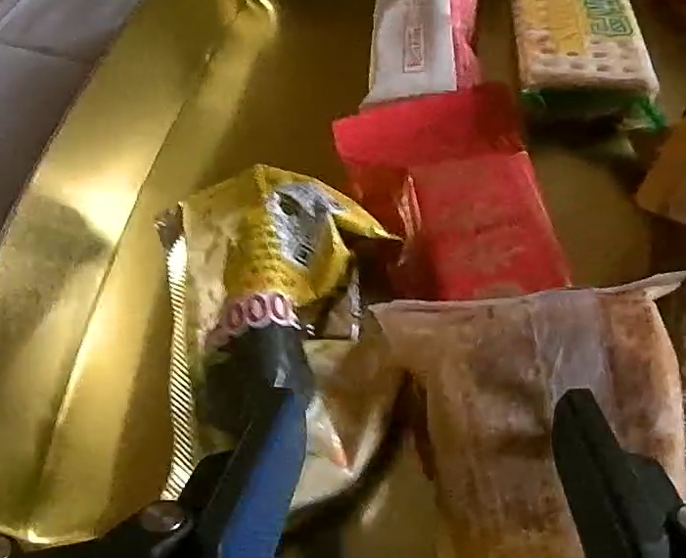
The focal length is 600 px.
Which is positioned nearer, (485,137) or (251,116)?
(485,137)

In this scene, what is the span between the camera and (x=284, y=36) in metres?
0.251

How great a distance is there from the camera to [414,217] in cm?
17.4

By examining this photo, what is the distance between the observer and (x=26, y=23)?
301 millimetres

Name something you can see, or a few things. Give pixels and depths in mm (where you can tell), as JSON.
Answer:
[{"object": "yellow packet", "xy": [266, 259], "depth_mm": 154}, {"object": "gold-lined box", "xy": [69, 183], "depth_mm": 173}, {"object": "red pack", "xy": [471, 214], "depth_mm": 170}, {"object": "clear-wrapped brown biscuit pack", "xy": [521, 438]}]

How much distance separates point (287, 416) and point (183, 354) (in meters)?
0.054

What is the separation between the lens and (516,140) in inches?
7.22

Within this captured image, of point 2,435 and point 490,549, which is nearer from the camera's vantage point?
point 490,549

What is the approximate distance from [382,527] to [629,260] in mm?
108

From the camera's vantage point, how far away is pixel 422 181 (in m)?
0.179

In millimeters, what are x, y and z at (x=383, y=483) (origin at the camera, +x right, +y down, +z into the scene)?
(9, 53, 151)

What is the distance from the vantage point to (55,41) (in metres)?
0.284

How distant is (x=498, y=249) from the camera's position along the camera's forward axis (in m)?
0.163

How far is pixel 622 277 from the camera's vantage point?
0.169 m

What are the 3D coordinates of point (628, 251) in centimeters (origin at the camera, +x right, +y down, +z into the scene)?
(8.9, -0.8, 17.3)

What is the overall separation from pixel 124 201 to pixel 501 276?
132 mm

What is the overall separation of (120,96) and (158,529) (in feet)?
0.524

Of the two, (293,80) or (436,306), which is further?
(293,80)
